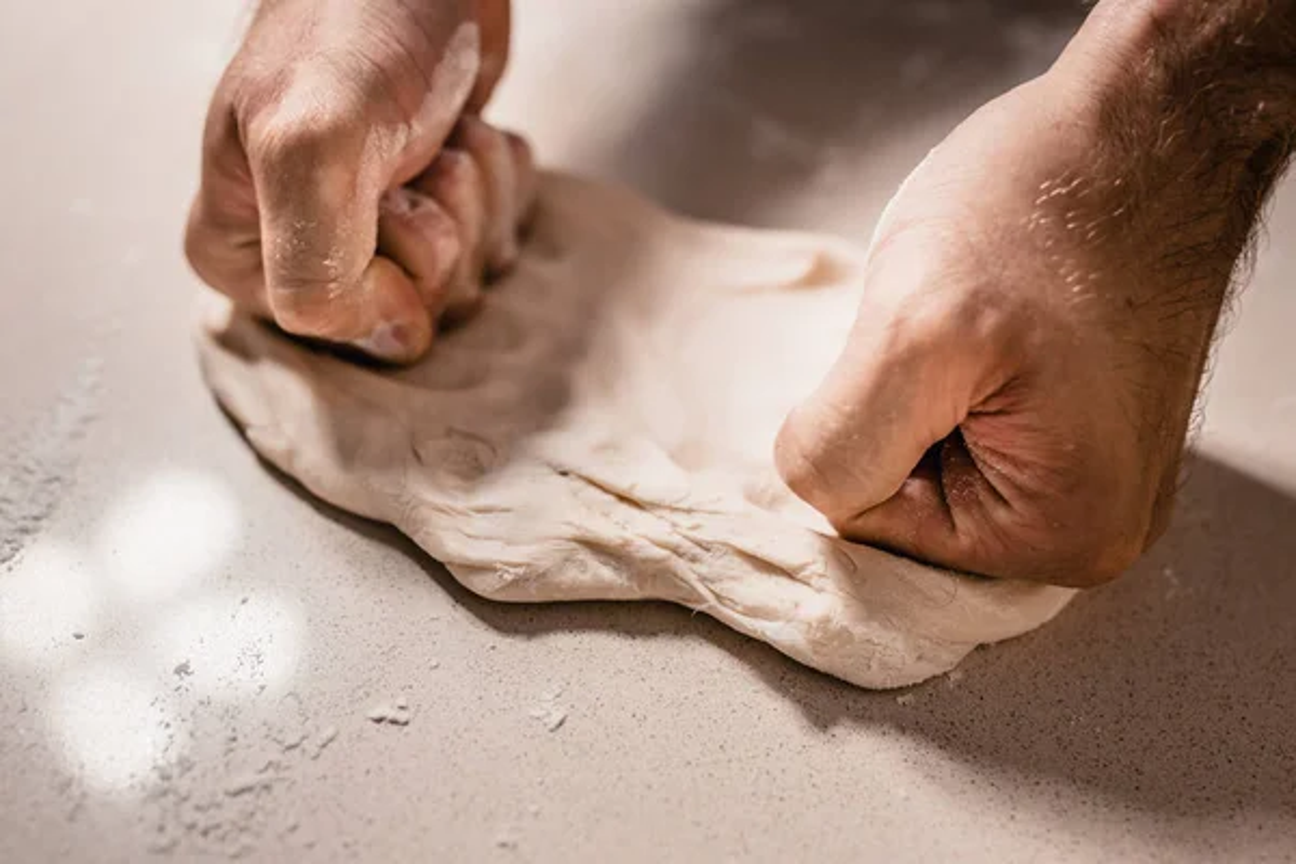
[INFO] distance between the stretched dough located at (x=621, y=441) and the spot at pixel (x=584, y=85): 22 cm
[INFO] distance between the spot at pixel (x=417, y=400) and the spot at pixel (x=1007, y=260): 18 cm
[INFO] the stretched dough located at (x=621, y=441) camera depth: 57 cm
